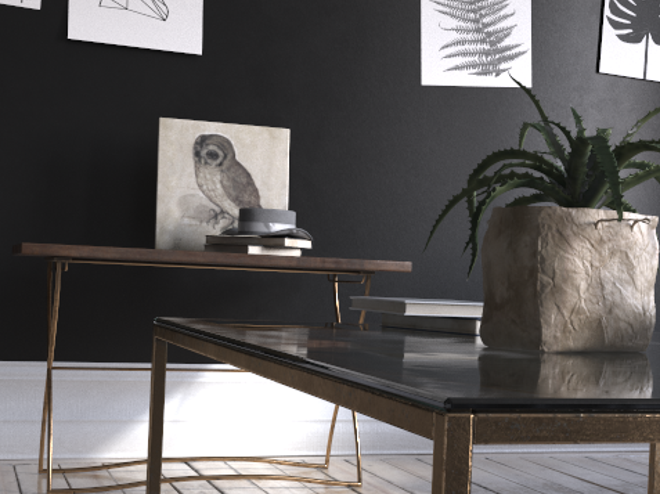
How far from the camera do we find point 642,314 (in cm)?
166

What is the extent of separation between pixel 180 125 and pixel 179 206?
0.27m

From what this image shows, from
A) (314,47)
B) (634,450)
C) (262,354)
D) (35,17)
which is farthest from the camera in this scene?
(634,450)

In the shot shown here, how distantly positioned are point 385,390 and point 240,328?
3.06 feet

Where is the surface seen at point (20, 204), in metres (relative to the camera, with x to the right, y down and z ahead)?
(-1.04, -0.14, 4.26)

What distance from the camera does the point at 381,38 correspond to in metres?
4.64

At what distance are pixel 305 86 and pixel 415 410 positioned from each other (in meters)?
3.65

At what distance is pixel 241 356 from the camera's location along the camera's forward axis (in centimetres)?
158

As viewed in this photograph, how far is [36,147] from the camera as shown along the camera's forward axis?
4.28 m

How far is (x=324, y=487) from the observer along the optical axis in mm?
3831

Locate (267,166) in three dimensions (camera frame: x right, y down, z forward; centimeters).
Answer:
(-21, -27, 420)

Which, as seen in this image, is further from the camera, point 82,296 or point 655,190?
point 655,190

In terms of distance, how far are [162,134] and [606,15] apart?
1.92 metres

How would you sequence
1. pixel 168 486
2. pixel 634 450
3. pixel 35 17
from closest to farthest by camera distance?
pixel 168 486
pixel 35 17
pixel 634 450

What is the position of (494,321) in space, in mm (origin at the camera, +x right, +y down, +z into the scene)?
(223, 101, 1651)

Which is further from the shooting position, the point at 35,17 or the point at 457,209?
the point at 457,209

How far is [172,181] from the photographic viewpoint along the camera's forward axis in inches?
162

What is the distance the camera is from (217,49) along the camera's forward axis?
446 cm

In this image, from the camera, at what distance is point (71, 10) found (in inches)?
170

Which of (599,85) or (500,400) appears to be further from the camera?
(599,85)

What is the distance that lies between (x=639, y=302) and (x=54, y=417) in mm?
2988

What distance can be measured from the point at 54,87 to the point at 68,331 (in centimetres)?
83

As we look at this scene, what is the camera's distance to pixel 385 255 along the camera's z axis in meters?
4.63
